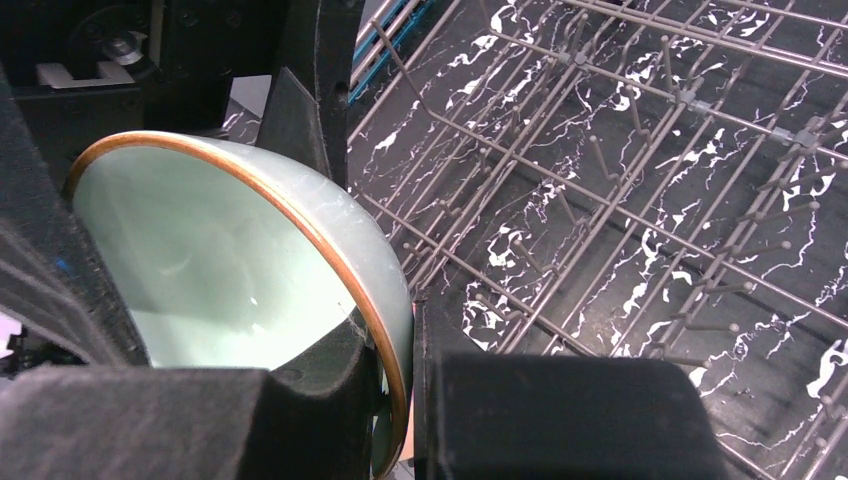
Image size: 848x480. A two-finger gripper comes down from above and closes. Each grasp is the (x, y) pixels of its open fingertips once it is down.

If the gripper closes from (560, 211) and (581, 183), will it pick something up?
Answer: Yes

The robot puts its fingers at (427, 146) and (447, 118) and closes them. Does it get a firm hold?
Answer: No

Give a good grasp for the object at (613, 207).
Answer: [[546, 211], [574, 171]]

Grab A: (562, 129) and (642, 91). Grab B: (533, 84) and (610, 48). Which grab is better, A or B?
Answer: B

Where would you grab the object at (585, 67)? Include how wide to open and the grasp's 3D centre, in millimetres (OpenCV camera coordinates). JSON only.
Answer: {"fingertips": [[537, 78], [606, 45]], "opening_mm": 71, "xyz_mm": [146, -181, 428]}

